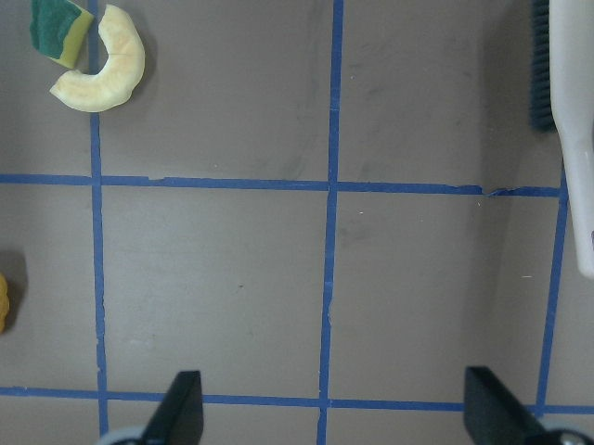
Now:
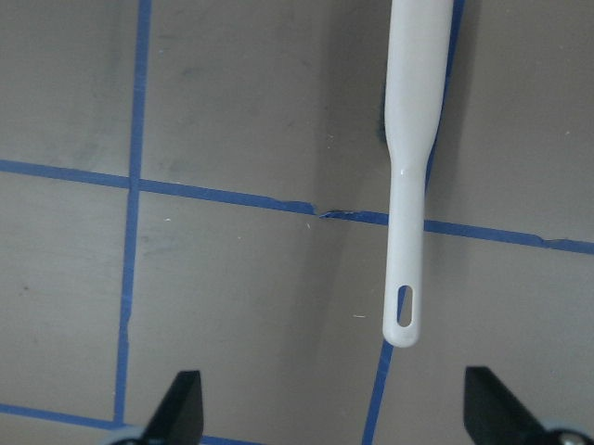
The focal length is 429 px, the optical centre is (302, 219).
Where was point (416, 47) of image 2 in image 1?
[574, 49]
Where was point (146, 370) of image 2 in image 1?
[345, 347]
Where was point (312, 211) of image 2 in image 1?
[481, 192]
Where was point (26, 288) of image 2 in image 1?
[241, 287]
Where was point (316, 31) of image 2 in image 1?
[474, 48]
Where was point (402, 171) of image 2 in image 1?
[574, 143]
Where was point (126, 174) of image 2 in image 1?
[326, 179]
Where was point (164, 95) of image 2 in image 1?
[355, 111]
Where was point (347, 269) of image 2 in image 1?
[513, 237]
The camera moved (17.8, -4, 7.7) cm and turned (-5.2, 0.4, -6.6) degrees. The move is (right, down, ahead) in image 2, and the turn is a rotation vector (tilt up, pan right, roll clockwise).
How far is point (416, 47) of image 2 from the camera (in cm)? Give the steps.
Match in image 1: (574, 49)
Lens distortion: small
Corrected for the turn = (574, 49) rotated by (5.2, -0.4, 6.6) degrees = (601, 37)
Shift in x = 601 − 416 = 185 px
Pixels from centre = 601 − 302 = 299 px
Depth = (focal length × move right − pixels from centre × move ahead) ÷ shift = (429 × 17.8 − 299 × 7.7) ÷ 185 = (7636.2 − 2302.3) ÷ 185 = 5333.9 ÷ 185 = 28.8 cm
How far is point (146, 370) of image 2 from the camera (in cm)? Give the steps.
Match in image 1: (345, 347)
Lens distortion: small
Corrected for the turn = (345, 347) rotated by (5.2, -0.4, 6.6) degrees = (329, 309)
Shift in x = 329 − 146 = 183 px
Pixels from centre = 329 − 302 = 27 px
Depth = (focal length × move right − pixels from centre × move ahead) ÷ shift = (429 × 17.8 − 27 × 7.7) ÷ 183 = (7636.2 − 207.9) ÷ 183 = 7428.3 ÷ 183 = 40.6 cm
